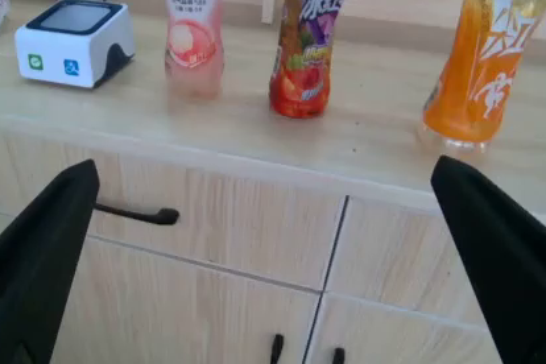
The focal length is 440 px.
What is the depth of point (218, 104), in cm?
48.2
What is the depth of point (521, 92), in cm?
53.4
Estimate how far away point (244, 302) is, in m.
0.530
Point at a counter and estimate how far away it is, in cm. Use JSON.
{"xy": [384, 137], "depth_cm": 43.8}
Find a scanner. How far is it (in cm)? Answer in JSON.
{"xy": [74, 42], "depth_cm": 46.6}
